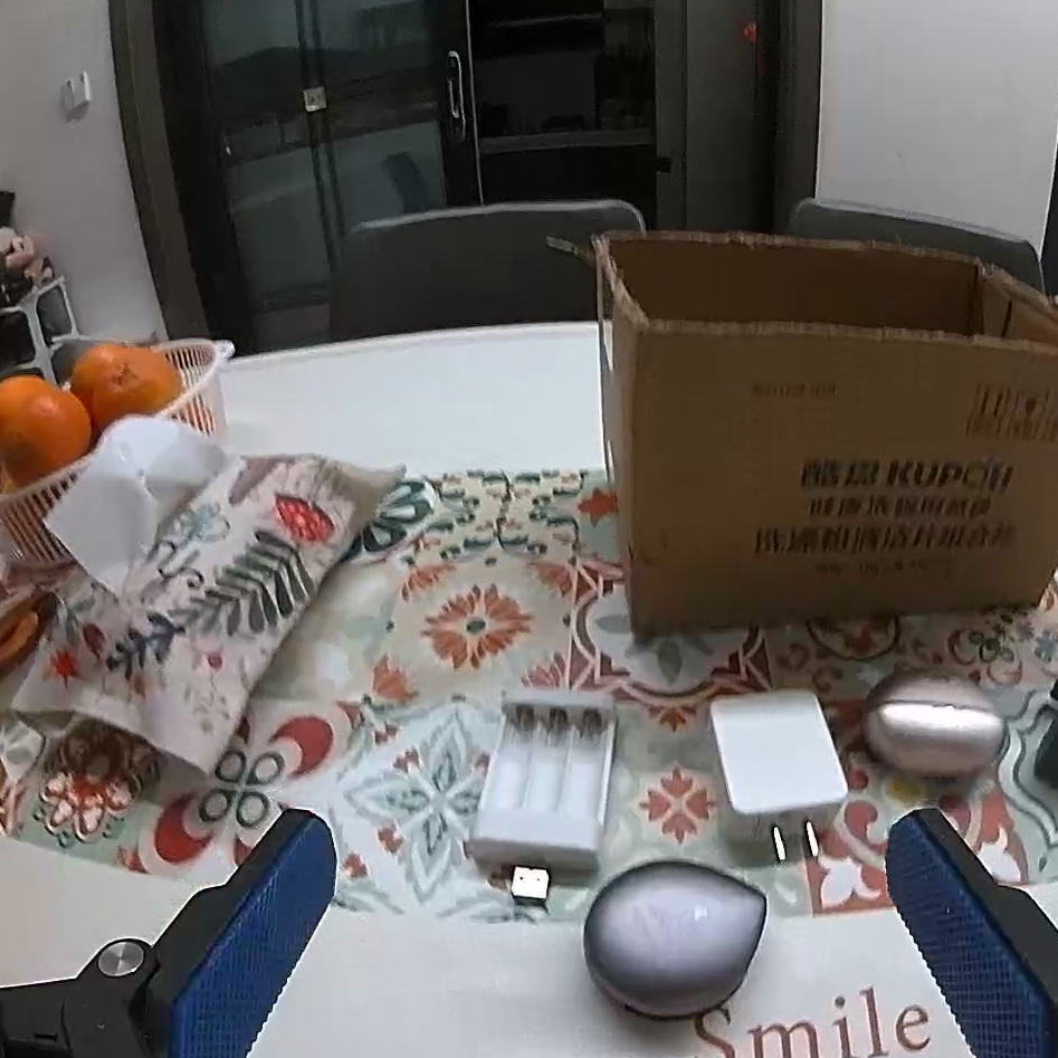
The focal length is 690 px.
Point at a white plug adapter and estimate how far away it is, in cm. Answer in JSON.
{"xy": [775, 774], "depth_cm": 23.6}
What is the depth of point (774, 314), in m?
0.343
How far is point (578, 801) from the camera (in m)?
0.249
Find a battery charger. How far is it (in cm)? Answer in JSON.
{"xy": [543, 797], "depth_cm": 25.0}
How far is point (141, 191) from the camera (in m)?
1.101
